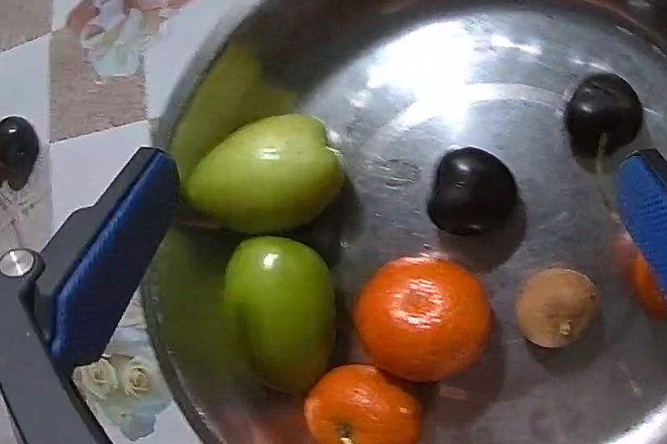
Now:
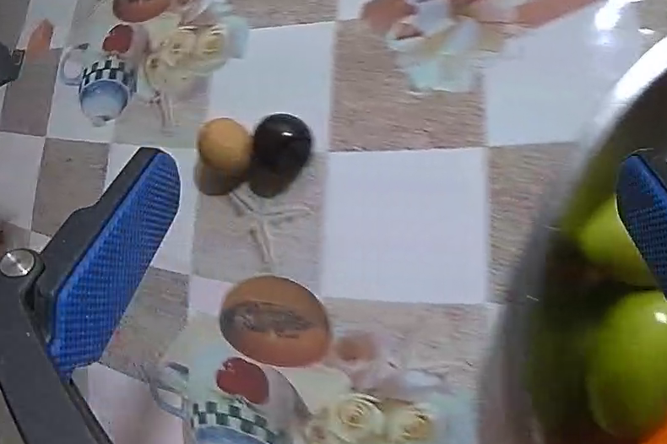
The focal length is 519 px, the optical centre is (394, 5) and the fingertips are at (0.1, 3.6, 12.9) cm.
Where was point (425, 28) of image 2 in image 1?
[105, 25]
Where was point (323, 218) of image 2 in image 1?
[51, 201]
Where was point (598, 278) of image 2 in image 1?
[216, 229]
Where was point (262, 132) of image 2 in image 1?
out of view
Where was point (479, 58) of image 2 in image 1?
[141, 43]
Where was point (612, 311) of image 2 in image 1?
[231, 259]
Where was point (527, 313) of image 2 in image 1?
[160, 269]
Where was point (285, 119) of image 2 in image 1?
[12, 121]
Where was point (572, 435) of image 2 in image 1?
[239, 385]
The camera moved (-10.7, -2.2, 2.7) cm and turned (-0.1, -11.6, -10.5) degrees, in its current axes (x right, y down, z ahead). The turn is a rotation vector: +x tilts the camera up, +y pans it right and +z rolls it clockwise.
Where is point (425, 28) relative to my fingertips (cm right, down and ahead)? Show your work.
In image 1: (105, 25)
Lens distortion: too large to triangulate
Estimated depth ≈ 22.5 cm
Right of the camera = (x - centre x) × depth / focal length = (425 - 394) × 22.5 / 519 = 1.3 cm
Down from the camera = (y - centre y) × depth / focal length = (28 - 5) × 22.5 / 519 = 1.0 cm
Offset = (right, down, depth) - fingertips = (1.3, 1.0, 22.5) - (0.1, 3.6, 12.9) = (1.2, -2.6, 9.6) cm
Between the fingers? no
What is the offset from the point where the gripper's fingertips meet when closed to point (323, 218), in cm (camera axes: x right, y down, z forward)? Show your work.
In image 1: (51, 201)
Lens distortion: too large to triangulate
Estimated depth ≈ 19.9 cm
Right of the camera ≈ -2.9 cm
Down from the camera ≈ 8.7 cm
Offset = (right, down, depth) - fingertips = (-2.9, 8.7, 19.9) - (0.1, 3.6, 12.9) = (-3.0, 5.1, 7.0) cm
Between the fingers? no
